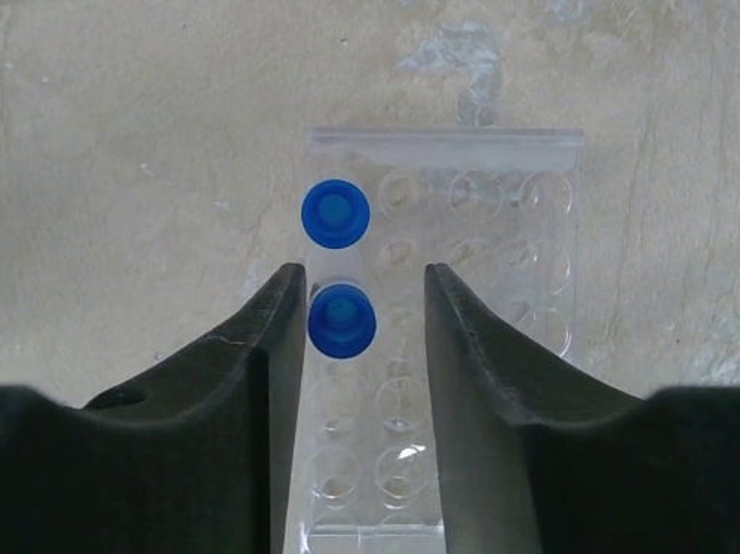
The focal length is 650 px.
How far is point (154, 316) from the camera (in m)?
0.20
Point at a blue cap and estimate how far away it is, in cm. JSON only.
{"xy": [335, 205], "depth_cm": 12.4}
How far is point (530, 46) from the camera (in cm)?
20.5
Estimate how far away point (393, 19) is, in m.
0.20
